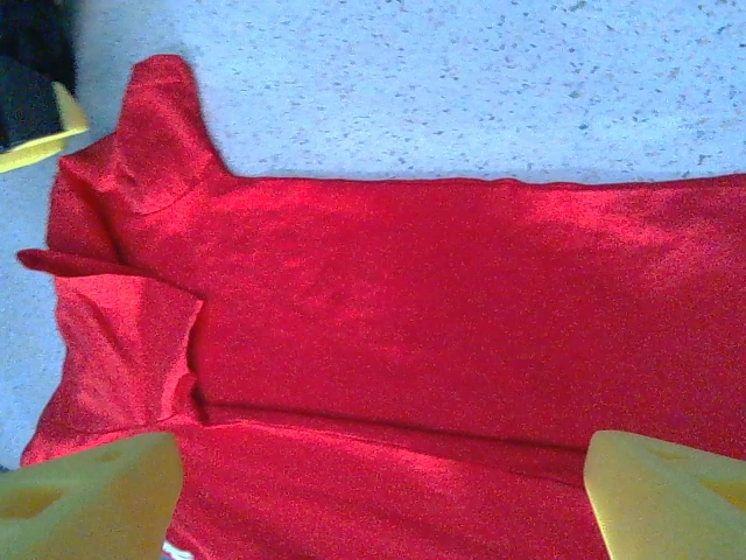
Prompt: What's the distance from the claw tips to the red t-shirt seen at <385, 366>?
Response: 0.200 metres.

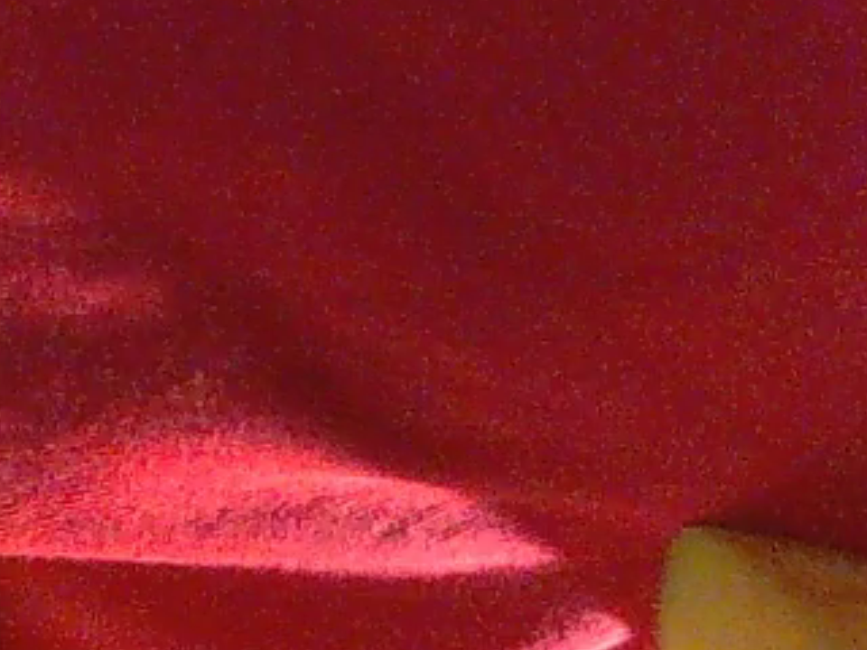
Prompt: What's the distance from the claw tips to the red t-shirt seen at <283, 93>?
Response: 0.047 metres.

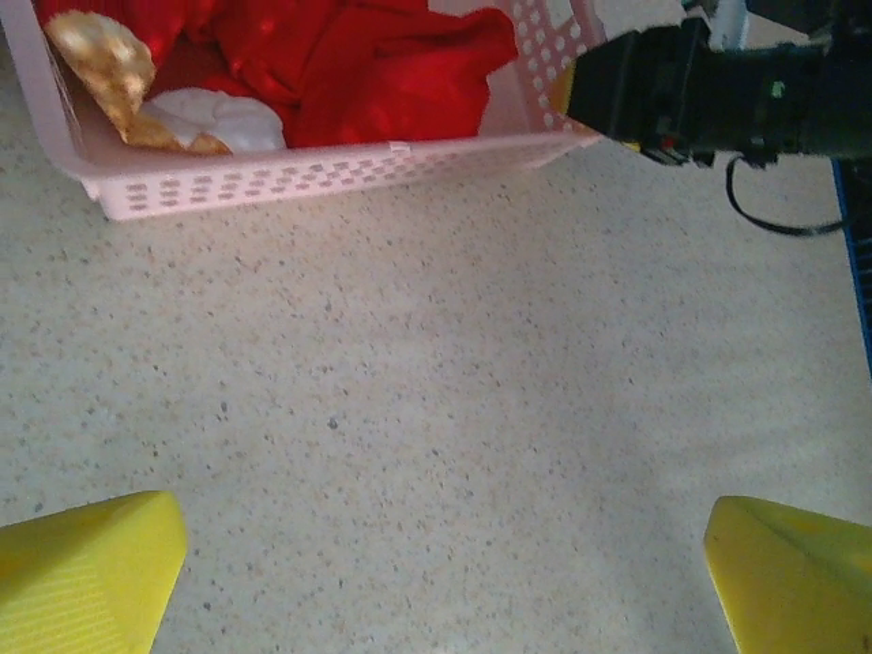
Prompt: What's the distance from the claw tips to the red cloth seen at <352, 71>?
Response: 0.279 metres.

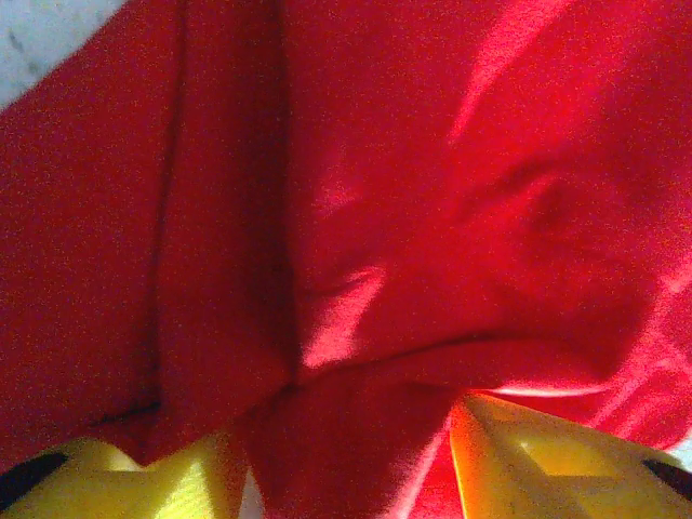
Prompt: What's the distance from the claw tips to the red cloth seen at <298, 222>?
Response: 0.044 metres.

